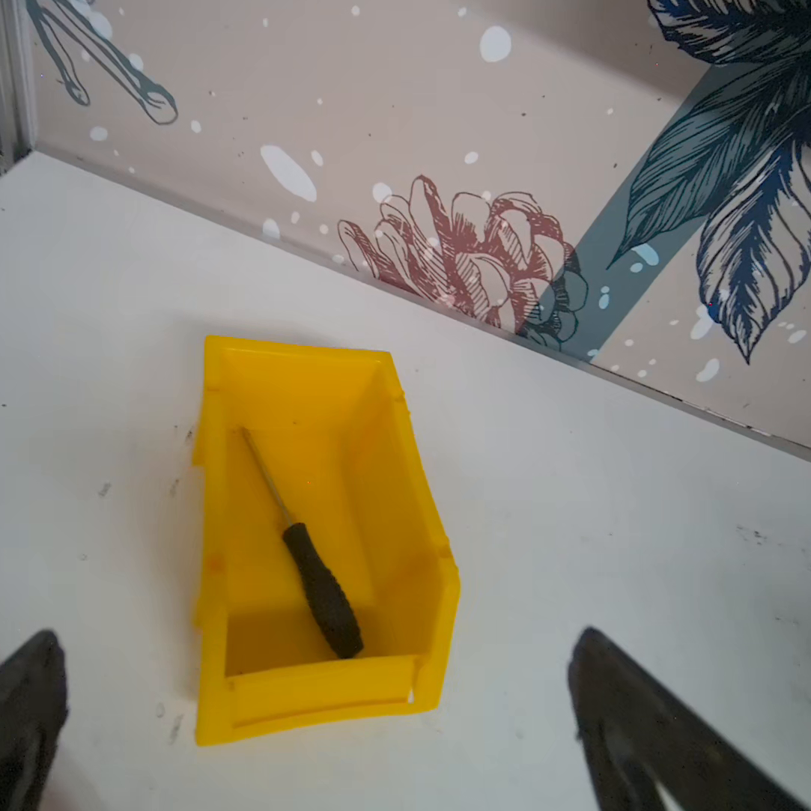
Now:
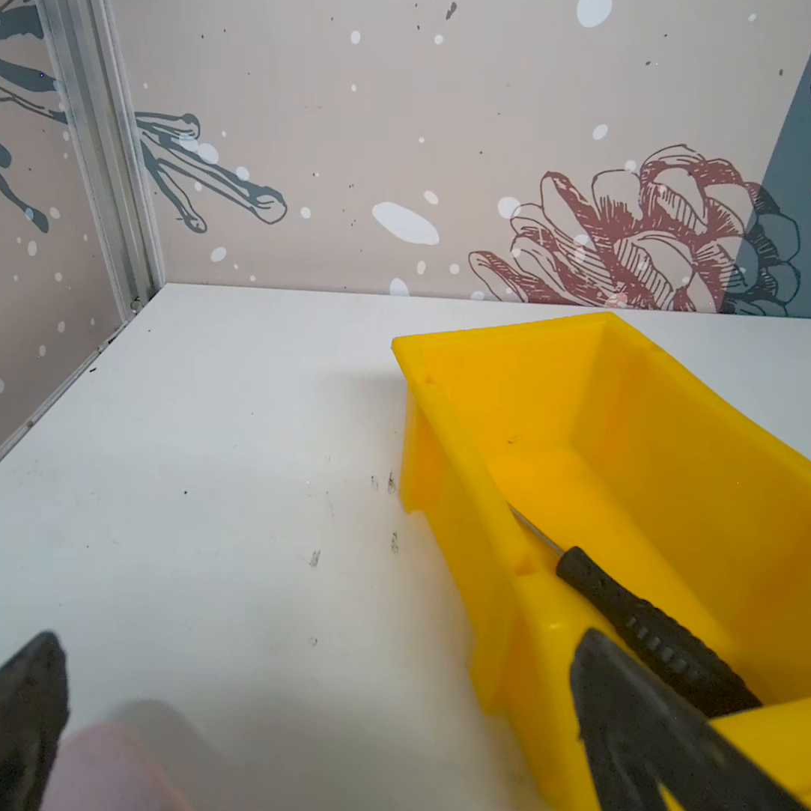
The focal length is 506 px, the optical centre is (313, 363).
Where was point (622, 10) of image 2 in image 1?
[516, 57]
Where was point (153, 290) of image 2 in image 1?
[21, 149]
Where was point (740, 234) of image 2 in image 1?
[548, 280]
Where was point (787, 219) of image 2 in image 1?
[583, 280]
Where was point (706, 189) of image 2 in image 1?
[536, 236]
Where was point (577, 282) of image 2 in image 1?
[420, 275]
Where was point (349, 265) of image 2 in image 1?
[229, 192]
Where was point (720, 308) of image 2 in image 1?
[517, 330]
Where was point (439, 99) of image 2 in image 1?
[343, 69]
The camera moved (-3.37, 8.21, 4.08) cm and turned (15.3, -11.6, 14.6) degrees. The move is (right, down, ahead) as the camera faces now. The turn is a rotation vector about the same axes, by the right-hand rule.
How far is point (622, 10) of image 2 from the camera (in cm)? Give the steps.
In image 1: (516, 57)
Lens distortion: small, but non-square pixels can throw off triangulation
Depth by eye ≈ 36.7 cm
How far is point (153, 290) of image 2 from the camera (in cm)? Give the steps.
In image 1: (21, 149)
Lens distortion: small, but non-square pixels can throw off triangulation
Depth by eye ≈ 53.5 cm
